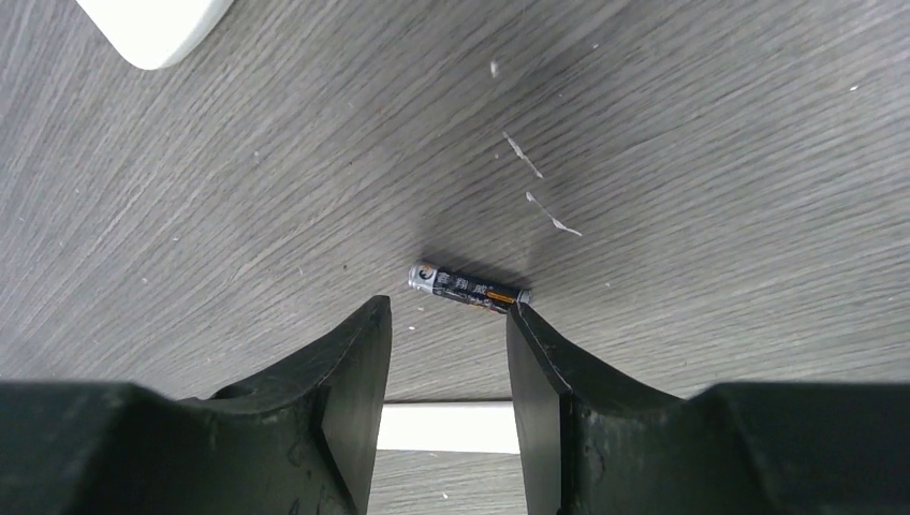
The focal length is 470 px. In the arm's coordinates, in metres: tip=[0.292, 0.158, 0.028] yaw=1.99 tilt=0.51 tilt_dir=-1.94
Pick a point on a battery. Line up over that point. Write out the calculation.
Battery: at (434, 279)
Where the gripper would land: (462, 289)
Error right in the image ≈ -0.011 m
Error up in the image ≈ 0.002 m
Image right, in the arm's axes = (cos(yaw), sin(yaw)) = (cos(1.99), sin(1.99)) = (-0.407, 0.913)
Image up, in the arm's axes = (-sin(yaw), cos(yaw)) = (-0.913, -0.407)
Move = error right * image right + error up * image up = -0.011 * (-0.407, 0.913) + 0.002 * (-0.913, -0.407) = (0.003, -0.011) m
Target = tip + move = (0.292, 0.158) + (0.003, -0.011) = (0.295, 0.147) m
Distance to move = sqrt(0.003^2 + (-0.011)^2) = 0.011 m
Lined up before the move (within 0.02 m)? 0.011 < 0.02, so yes
